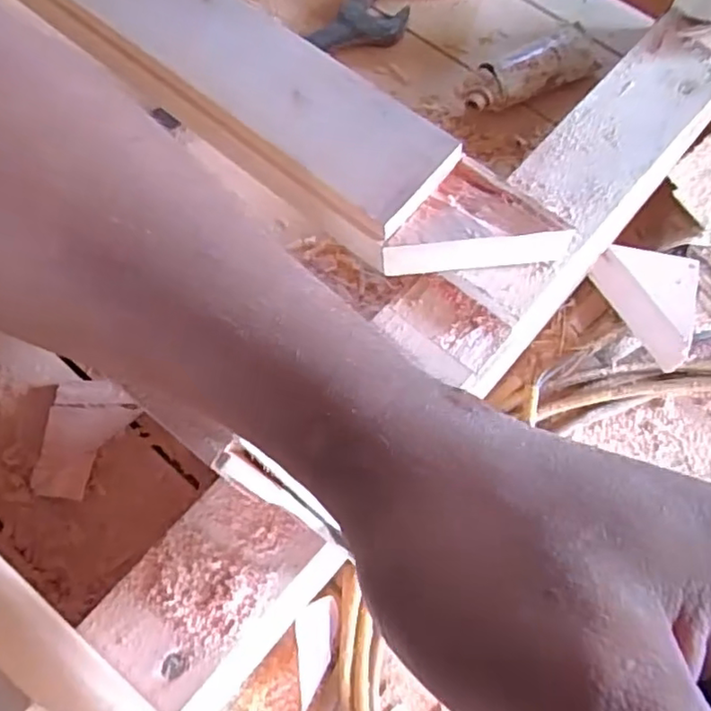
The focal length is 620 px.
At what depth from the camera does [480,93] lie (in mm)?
384

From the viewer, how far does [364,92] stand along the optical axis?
29.8cm

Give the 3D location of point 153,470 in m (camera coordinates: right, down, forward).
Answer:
(-0.103, 0.059, 0.319)

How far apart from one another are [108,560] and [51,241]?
18.9 centimetres

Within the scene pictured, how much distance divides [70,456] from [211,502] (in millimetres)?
94

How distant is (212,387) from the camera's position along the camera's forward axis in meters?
0.17

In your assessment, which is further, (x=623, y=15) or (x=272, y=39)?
(x=623, y=15)

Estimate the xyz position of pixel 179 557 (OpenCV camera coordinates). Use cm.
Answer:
(-7.5, 8.5, 26.3)

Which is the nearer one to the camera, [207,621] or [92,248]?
[92,248]

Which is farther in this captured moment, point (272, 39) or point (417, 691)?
point (417, 691)

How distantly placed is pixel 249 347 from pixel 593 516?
8.6cm

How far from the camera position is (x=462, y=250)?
294mm

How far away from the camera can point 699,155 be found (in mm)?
413

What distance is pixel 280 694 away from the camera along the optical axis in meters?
0.37

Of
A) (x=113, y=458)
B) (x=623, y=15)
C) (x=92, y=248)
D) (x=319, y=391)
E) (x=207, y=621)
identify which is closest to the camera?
(x=319, y=391)

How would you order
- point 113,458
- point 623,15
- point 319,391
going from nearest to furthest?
point 319,391, point 113,458, point 623,15

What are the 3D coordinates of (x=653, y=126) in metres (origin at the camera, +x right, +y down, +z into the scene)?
(0.165, -0.128, 0.346)

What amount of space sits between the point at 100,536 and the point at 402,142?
0.787ft

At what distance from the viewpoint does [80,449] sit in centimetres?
31.9

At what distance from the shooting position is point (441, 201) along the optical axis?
292 mm

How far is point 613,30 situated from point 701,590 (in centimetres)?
43.0

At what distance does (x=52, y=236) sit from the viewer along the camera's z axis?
17.2cm

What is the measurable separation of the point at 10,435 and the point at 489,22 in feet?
1.31
